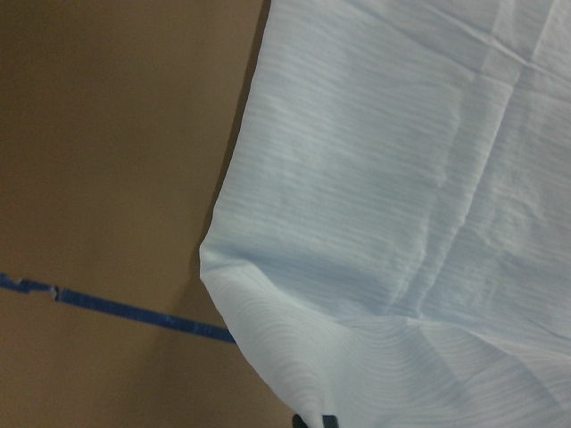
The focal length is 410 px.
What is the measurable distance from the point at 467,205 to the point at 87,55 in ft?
0.97

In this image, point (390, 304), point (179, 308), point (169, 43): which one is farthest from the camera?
point (390, 304)

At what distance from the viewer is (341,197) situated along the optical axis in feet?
1.02

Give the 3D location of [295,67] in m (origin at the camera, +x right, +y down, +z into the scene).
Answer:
(0.007, -0.106, 0.294)

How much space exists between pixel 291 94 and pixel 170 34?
9.0cm

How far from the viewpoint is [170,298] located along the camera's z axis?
0.30 meters

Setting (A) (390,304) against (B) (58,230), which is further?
(A) (390,304)

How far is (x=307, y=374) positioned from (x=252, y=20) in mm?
233

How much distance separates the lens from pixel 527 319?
0.35 m

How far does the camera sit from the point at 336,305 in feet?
1.05

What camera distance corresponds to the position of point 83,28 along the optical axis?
0.882 feet

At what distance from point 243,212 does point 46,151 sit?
0.14m

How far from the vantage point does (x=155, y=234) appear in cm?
29.6

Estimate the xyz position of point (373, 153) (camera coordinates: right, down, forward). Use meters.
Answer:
(0.065, -0.047, 0.311)

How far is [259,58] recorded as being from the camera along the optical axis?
29.0 cm

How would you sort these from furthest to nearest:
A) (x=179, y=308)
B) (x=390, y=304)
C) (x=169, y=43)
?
(x=390, y=304) > (x=179, y=308) > (x=169, y=43)

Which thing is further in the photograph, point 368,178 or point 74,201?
point 368,178

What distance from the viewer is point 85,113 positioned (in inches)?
10.89

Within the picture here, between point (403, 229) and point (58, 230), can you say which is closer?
point (58, 230)

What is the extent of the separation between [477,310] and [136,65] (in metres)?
0.32

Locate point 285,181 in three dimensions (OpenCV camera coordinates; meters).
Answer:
(0.000, -0.026, 0.302)

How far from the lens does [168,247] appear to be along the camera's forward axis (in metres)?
0.30

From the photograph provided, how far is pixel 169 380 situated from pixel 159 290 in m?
0.07
